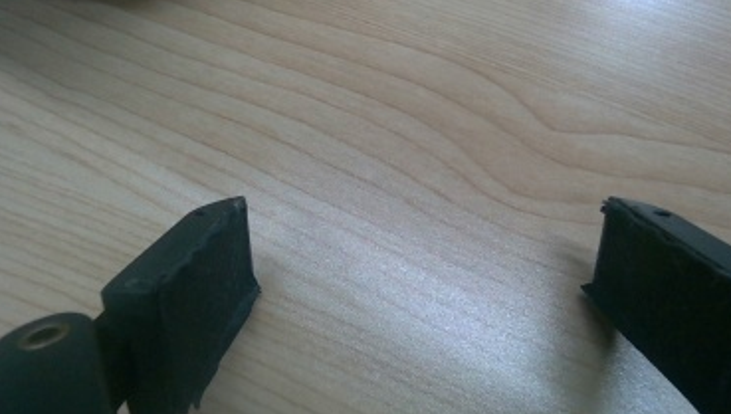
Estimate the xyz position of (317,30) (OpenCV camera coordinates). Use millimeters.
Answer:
(-16, -59, 142)

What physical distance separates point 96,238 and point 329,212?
0.059 meters

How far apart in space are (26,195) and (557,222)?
0.459 feet

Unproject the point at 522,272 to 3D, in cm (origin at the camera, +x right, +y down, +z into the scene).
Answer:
(3.8, 1.6, 10.2)

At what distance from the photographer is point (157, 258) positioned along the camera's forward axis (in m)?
0.064

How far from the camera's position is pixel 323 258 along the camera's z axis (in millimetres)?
106

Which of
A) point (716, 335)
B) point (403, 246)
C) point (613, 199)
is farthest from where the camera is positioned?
point (403, 246)

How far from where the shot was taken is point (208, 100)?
0.429 ft

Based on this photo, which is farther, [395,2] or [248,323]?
[395,2]

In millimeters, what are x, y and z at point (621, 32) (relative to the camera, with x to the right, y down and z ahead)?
(85, -58, 136)

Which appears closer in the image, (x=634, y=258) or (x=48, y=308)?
(x=634, y=258)

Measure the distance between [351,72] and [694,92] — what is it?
10.4cm

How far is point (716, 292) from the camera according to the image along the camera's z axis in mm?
62

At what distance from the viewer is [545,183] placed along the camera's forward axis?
0.113 m

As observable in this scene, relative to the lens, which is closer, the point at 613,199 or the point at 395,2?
the point at 613,199

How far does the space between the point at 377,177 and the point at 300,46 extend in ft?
0.183

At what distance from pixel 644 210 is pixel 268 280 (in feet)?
0.268

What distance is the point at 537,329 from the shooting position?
0.096 meters

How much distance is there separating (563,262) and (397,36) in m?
0.087

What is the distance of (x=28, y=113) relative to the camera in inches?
5.18

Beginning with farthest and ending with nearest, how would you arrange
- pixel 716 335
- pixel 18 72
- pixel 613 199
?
pixel 18 72, pixel 613 199, pixel 716 335

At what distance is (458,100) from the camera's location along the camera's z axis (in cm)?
12.7

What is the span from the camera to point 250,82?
0.438 feet
